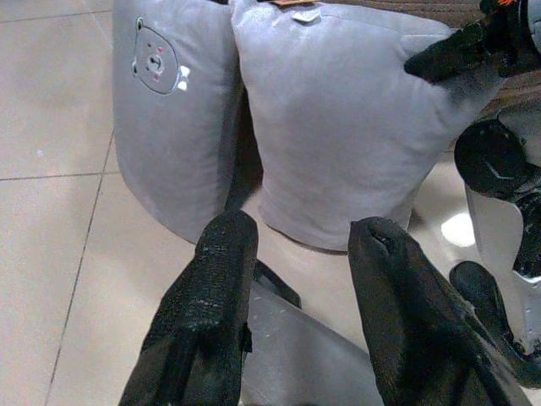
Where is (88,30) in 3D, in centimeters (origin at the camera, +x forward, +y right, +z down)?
(93.3, -51.5, -47.3)

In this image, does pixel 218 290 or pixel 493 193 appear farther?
pixel 493 193

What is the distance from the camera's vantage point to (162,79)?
413 mm

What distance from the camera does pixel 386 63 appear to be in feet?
1.002

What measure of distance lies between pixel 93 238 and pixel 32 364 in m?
0.230

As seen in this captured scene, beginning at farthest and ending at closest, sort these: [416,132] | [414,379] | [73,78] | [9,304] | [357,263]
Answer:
[73,78], [9,304], [416,132], [357,263], [414,379]

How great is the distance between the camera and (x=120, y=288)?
0.620 meters

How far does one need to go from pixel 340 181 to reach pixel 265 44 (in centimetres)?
18.0

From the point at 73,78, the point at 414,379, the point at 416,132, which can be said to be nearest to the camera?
the point at 414,379

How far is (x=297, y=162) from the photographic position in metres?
0.426

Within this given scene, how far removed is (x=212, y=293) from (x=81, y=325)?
660mm

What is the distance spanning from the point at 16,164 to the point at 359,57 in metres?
0.806

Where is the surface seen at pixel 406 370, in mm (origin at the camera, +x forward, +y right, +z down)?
(64, 24, 31)

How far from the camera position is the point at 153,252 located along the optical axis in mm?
640

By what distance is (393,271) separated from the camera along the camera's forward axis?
72mm

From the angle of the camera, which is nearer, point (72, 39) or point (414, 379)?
point (414, 379)

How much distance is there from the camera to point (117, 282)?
0.626 metres

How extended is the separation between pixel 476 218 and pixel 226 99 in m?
0.359

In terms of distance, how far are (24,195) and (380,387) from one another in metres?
0.863

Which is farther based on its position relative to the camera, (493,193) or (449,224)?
(449,224)

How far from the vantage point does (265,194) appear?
22.14 inches

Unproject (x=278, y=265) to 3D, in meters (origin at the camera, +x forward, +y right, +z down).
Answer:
(0.616, 0.005, 0.110)

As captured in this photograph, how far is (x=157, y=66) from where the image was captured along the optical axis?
1.339 feet
